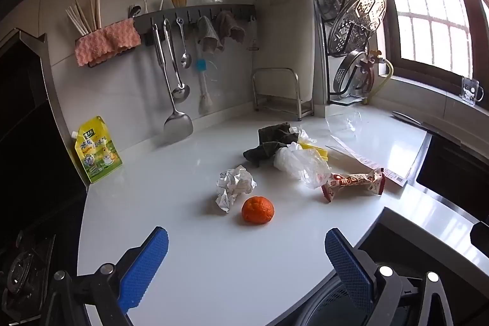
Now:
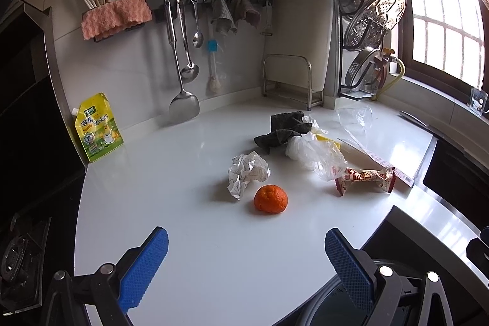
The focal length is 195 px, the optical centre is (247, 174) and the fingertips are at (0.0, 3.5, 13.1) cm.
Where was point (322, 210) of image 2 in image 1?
[311, 217]
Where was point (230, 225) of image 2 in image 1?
[221, 237]
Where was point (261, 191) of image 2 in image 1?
[247, 203]
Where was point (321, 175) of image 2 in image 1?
[308, 183]
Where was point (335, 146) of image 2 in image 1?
[317, 153]
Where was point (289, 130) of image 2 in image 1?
[275, 142]
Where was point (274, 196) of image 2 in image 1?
[259, 207]
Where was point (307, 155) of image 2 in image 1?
[292, 164]
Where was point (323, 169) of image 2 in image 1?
[309, 177]
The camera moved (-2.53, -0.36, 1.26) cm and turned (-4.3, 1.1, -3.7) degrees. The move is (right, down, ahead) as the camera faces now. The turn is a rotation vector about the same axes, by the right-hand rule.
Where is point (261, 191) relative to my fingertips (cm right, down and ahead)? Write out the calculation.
Same point in image 1: (247, 203)
Lens distortion: small
Without the rotation = (247, 203) rotated by (4.3, -1.1, 3.7) degrees = (242, 188)
Parallax in x = 242 - 261 = -19 px
Pixels from centre = 242 - 247 = -5 px
Depth = (focal length * move right - pixels from centre * move ahead) / parallax = (195 * (-2.53) - (-5) * 1.26) / (-19) = (-493.35 - (-6.3)) / (-19) = -487.05 / (-19) = 25.6 cm
Right of the camera = (x - centre x) * depth / focal length = (261 - 247) * 25.6 / 195 = 1.8 cm
Down from the camera = (y - centre y) * depth / focal length = (191 - 174) * 25.6 / 195 = 2.2 cm
From the fingertips = (right, down, depth) - fingertips = (1.8, 2.2, 25.6) - (0.0, 3.5, 13.1) = (1.8, -1.3, 12.5) cm
Between the fingers? no
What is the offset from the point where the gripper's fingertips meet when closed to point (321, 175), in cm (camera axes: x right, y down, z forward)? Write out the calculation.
Same point in image 1: (308, 183)
Lens distortion: too large to triangulate
Estimated depth: about 29.3 cm
Right of the camera: about 11.8 cm
Down from the camera: about 0.2 cm
From the fingertips = (right, down, depth) - fingertips = (11.8, 0.2, 29.3) - (0.0, 3.5, 13.1) = (11.8, -3.3, 16.2) cm
Between the fingers? no
